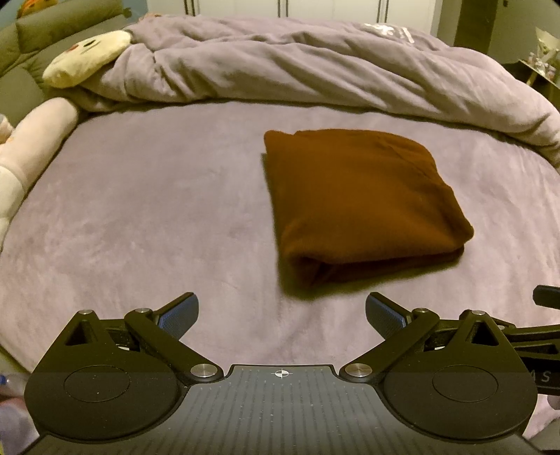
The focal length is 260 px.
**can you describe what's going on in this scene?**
a folded brown piece of fabric is lying on a bed with mauve bedding, and a rumpled cover is pushed toward the far side. there are some cushions at the left, and the black gripper's two fingers reach in from the bottom of the view.

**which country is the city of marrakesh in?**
marrakesh is in morocco.

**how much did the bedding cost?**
i can't tell the price of the bedding from a photo.

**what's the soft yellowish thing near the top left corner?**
it looks like a small pale yellow cushion or pillow.

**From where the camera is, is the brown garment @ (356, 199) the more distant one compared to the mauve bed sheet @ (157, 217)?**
no

